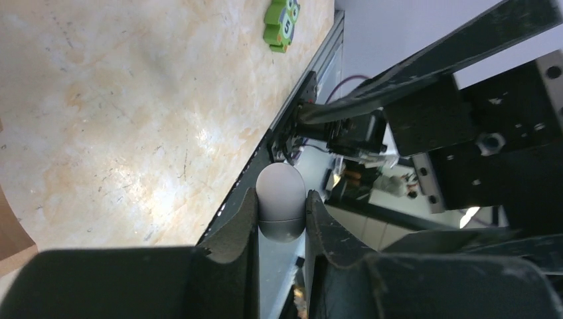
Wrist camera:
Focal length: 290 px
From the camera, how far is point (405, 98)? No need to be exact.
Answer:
The z-distance from the camera to point (405, 98) is 18 cm.
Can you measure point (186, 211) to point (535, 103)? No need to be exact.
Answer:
The straight-line distance between point (186, 211) and point (535, 103) is 28 cm.
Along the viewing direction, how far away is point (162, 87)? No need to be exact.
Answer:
The estimated depth of point (162, 87) from the camera is 22 cm.
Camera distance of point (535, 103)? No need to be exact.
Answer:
Point (535, 103) appears at a camera distance of 15 cm.
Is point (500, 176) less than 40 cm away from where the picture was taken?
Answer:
Yes.
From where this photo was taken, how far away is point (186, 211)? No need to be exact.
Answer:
Point (186, 211) sits 29 cm from the camera.
